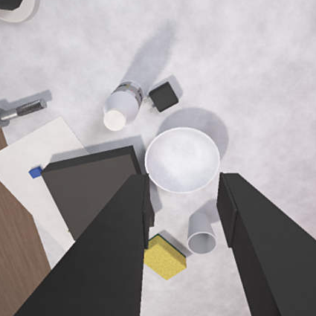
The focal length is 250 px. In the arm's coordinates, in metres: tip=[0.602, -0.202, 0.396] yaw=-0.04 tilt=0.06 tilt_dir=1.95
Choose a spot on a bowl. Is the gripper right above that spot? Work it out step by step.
Bowl: pixel (182, 160)
Going straight down, the gripper lands at: (171, 65)
Offset right in the image ≈ 0.024 m
Offset up in the image ≈ -0.199 m
Image right, in the arm's axes = (cos(yaw), sin(yaw)) = (cos(-0.04), sin(-0.04)) = (0.999, -0.040)
Image up, in the arm's axes = (-sin(yaw), cos(yaw)) = (0.040, 0.999)
Move = offset right · image right + offset up · image up = 0.024 · (0.999, -0.040) + (-0.199) · (0.040, 0.999) = (0.016, -0.200) m
New position = tip + move = (0.602, -0.202) + (0.016, -0.200) = (0.618, -0.402) m
Distance to move = √(0.016² + (-0.200)²) = 0.201 m
Lined up (within 0.02 m)? 0.201 ≥ 0.02, so no
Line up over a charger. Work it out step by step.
Charger: pixel (162, 97)
Going straight down, the gripper lands at: (171, 65)
Offset right in the image ≈ -0.017 m
Offset up in the image ≈ -0.056 m
Image right, in the arm's axes = (cos(yaw), sin(yaw)) = (cos(-0.04), sin(-0.04)) = (0.999, -0.040)
Image up, in the arm's axes = (-sin(yaw), cos(yaw)) = (0.040, 0.999)
Move = offset right · image right + offset up · image up = -0.017 · (0.999, -0.040) + (-0.056) · (0.040, 0.999) = (-0.019, -0.055) m
New position = tip + move = (0.602, -0.202) + (-0.019, -0.055) = (0.583, -0.257) m
Distance to move = √((-0.019)² + (-0.055)²) = 0.058 m
Lined up to begin with (within 0.02 m)? 0.058 ≥ 0.02, so no
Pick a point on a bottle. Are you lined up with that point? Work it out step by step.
Bottle: pixel (122, 105)
Going straight down, the gripper lands at: (171, 65)
Offset right in the image ≈ -0.073 m
Offset up in the image ≈ -0.038 m
Image right, in the arm's axes = (cos(yaw), sin(yaw)) = (cos(-0.04), sin(-0.04)) = (0.999, -0.040)
Image up, in the arm's axes = (-sin(yaw), cos(yaw)) = (0.040, 0.999)
Move = offset right · image right + offset up · image up = -0.073 · (0.999, -0.040) + (-0.038) · (0.040, 0.999) = (-0.074, -0.035) m
New position = tip + move = (0.602, -0.202) + (-0.074, -0.035) = (0.528, -0.237) m
Distance to move = √((-0.074)² + (-0.035)²) = 0.082 m
Lined up (within 0.02 m)? 0.082 ≥ 0.02, so no
